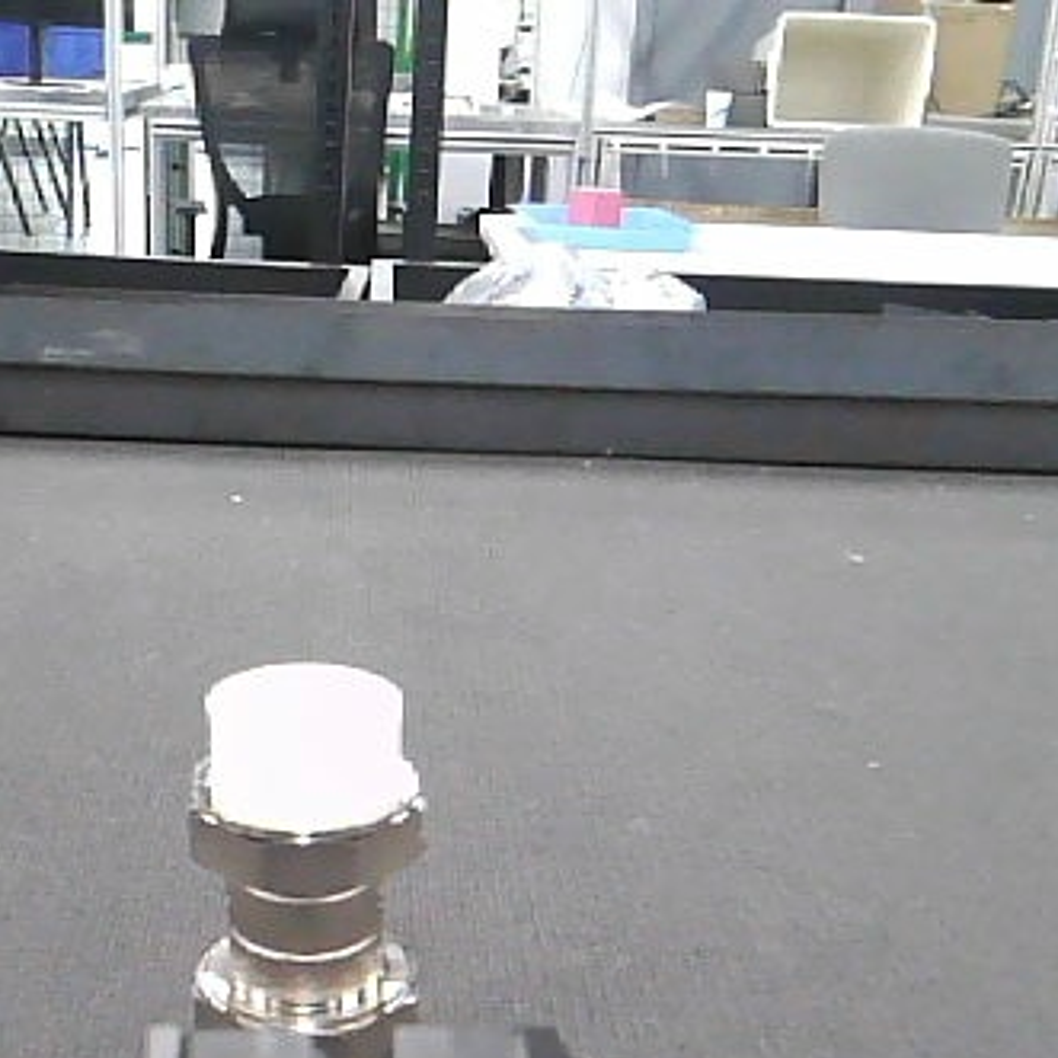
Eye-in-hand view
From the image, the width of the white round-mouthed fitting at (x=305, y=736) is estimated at 3.8 centimetres.
